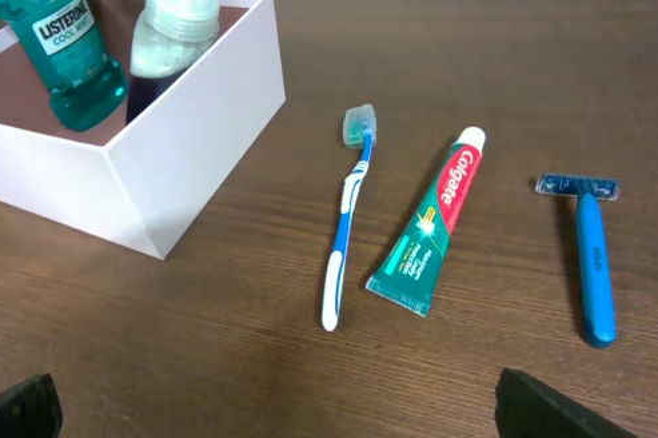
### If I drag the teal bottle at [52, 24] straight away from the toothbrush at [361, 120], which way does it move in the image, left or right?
left

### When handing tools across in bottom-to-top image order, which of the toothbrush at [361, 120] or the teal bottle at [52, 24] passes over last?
the teal bottle

